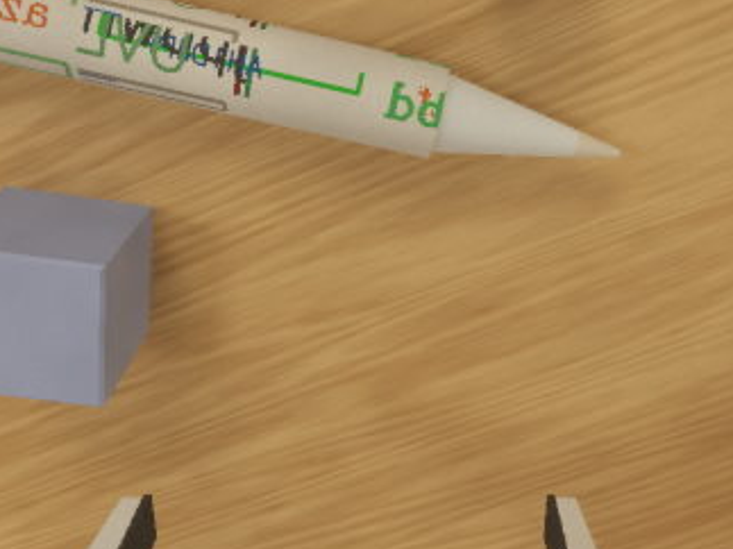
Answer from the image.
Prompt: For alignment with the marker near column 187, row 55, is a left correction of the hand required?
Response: yes

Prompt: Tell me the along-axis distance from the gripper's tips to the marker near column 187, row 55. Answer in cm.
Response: 4

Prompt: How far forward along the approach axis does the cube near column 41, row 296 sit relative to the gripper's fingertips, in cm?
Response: 3

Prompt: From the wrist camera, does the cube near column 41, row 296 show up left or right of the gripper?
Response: left

